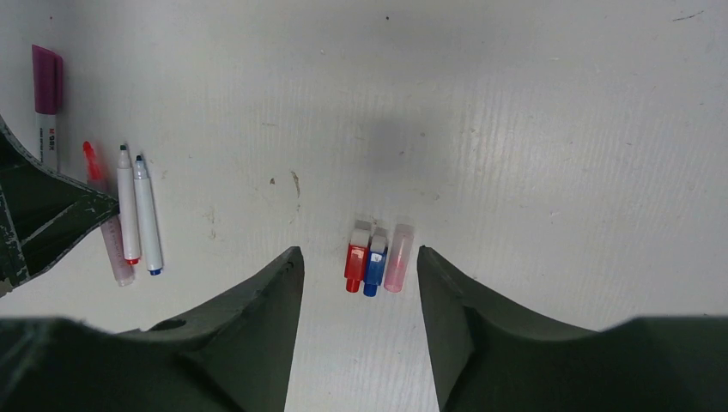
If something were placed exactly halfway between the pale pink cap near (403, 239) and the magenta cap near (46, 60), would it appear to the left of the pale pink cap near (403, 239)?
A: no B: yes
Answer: B: yes
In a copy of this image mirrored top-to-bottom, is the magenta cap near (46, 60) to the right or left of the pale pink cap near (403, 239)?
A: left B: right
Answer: A: left
